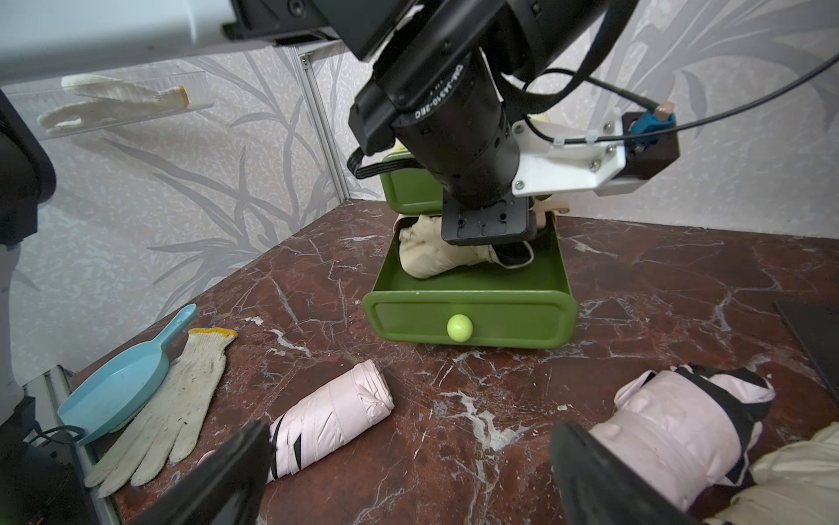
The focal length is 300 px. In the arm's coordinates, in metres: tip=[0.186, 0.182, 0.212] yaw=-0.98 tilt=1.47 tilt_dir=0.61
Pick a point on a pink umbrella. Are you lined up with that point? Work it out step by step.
Pink umbrella: pixel (335, 405)
Where the gripper would land if lowered vertically: below the picture
Error right in the picture ≈ -0.118 m
Error up in the picture ≈ 0.132 m
Picture right, in the arm's axes = (cos(yaw), sin(yaw)) = (cos(-0.98), sin(-0.98)) = (0.557, -0.830)
Picture up, in the arm's axes = (-sin(yaw), cos(yaw)) = (0.830, 0.557)
Move = error right * picture right + error up * picture up = -0.118 * (0.557, -0.830) + 0.132 * (0.830, 0.557) = (0.044, 0.171) m
Target = tip + move = (0.186, 0.182) + (0.044, 0.171) = (0.230, 0.353) m
Distance to move = sqrt(0.044^2 + 0.171^2) = 0.177 m
Lined up (within 0.02 m)? 0.177 >= 0.02, so no
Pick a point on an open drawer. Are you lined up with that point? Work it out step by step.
Open drawer: pixel (499, 318)
Where the gripper would land if lowered vertically: below the picture
Error right in the picture ≈ 0.059 m
Error up in the picture ≈ 0.154 m
Picture right, in the arm's axes = (cos(yaw), sin(yaw)) = (cos(-0.98), sin(-0.98)) = (0.557, -0.830)
Picture up, in the arm's axes = (-sin(yaw), cos(yaw)) = (0.830, 0.557)
Move = error right * picture right + error up * picture up = 0.059 * (0.557, -0.830) + 0.154 * (0.830, 0.557) = (0.161, 0.037) m
Target = tip + move = (0.186, 0.182) + (0.161, 0.037) = (0.347, 0.219) m
Distance to move = sqrt(0.161^2 + 0.037^2) = 0.165 m
Lined up (within 0.02 m)? 0.165 >= 0.02, so no
